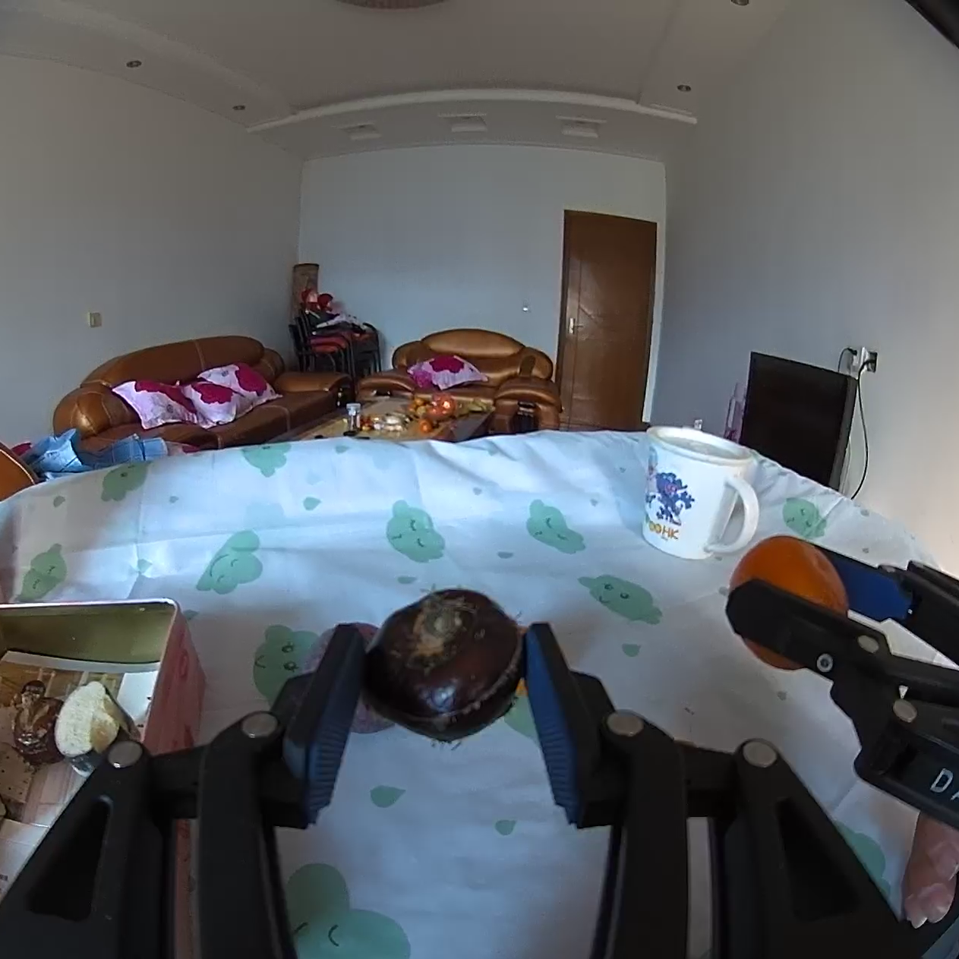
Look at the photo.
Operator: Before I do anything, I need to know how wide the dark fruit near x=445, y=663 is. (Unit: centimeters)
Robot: 3.8
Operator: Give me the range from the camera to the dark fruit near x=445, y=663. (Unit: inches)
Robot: 4.2
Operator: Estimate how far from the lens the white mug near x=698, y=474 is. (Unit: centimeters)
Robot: 32.5
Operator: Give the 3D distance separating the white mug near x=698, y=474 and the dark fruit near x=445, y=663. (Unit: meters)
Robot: 0.304
